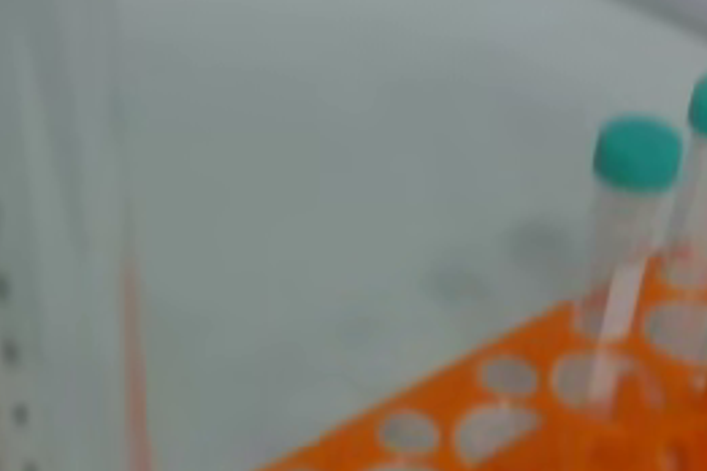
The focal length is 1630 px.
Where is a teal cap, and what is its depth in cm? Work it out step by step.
Position in the image: (637, 155)
Edge pixels: (597, 148), (678, 158)
Size in the image = sqrt((678 - 597)^2 + (158 - 148)^2) = 82 px
Real size ≈ 2.0 cm
Distance from the camera = focal length * real size / size in the image = 1630 * 2.0 / 82 = 39.8 cm
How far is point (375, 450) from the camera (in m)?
0.409
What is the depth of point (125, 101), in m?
0.647
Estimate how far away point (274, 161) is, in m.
0.614
